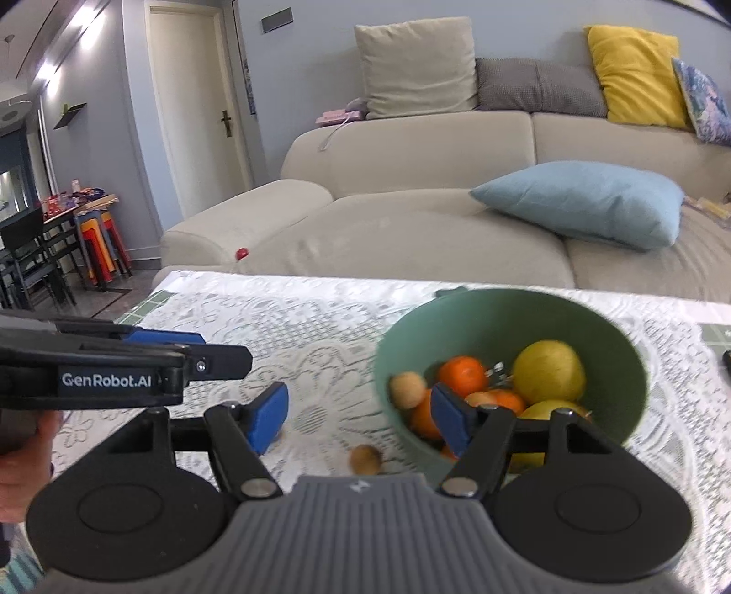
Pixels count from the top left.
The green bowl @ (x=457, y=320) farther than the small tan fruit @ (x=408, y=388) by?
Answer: 62 mm
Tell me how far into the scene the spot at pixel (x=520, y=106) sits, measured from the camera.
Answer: 956 mm
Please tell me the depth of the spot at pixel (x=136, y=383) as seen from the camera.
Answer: 99 mm
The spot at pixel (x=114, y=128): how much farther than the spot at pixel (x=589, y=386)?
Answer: 1538 mm
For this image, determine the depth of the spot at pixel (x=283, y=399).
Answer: 121 mm
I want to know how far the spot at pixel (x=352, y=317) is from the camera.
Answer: 453 mm
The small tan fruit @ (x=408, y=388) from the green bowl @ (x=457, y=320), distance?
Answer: 94 mm
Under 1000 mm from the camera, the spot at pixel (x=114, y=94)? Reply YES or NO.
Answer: NO
